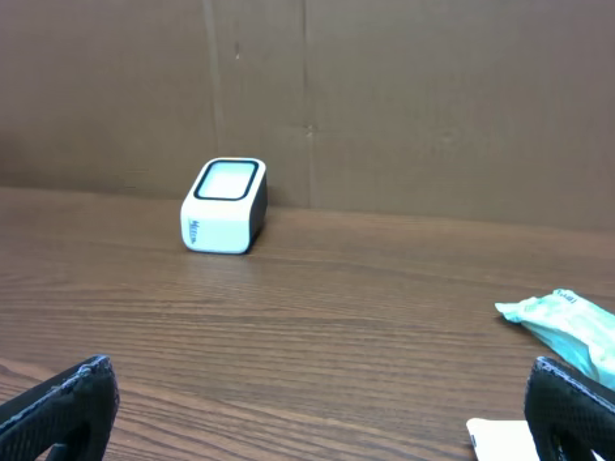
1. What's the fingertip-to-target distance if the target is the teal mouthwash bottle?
This image doesn't seem to have a teal mouthwash bottle in it.
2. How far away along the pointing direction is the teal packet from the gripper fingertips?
0.200 meters
